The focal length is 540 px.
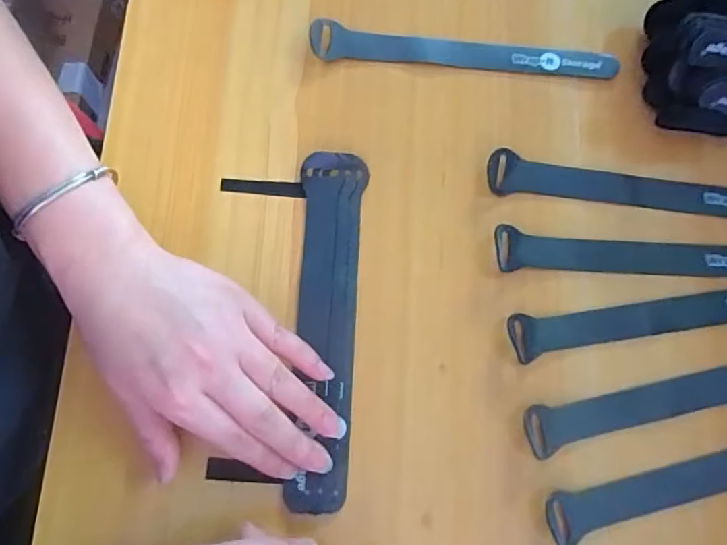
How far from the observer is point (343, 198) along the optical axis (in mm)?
324

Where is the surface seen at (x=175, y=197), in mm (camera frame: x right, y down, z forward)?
(-115, -46, 321)

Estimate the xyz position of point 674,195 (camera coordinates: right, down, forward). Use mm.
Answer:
(195, -49, 355)

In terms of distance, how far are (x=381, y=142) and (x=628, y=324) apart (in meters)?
0.182

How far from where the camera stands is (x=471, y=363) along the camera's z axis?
0.317 meters

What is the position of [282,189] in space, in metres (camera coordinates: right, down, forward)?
(-0.051, -0.051, 0.328)

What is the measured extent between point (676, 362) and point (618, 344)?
0.035m

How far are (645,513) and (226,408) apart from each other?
9.20 inches

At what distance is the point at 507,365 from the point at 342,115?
0.590 feet

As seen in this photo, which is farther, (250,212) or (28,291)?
(250,212)

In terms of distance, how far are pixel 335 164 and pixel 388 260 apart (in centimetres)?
6.6

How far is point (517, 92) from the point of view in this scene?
0.359 meters

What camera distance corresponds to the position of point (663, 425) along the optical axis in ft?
1.067

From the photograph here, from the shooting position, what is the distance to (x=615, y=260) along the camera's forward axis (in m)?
0.341

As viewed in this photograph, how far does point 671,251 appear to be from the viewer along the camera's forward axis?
0.347 meters

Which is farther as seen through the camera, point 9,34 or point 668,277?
point 668,277

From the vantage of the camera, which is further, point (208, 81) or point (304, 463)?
point (208, 81)

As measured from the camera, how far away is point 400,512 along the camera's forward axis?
29.9 centimetres

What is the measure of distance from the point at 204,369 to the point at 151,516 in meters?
0.093

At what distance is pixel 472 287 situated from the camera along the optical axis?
0.327 m

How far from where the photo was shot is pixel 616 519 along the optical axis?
310 millimetres
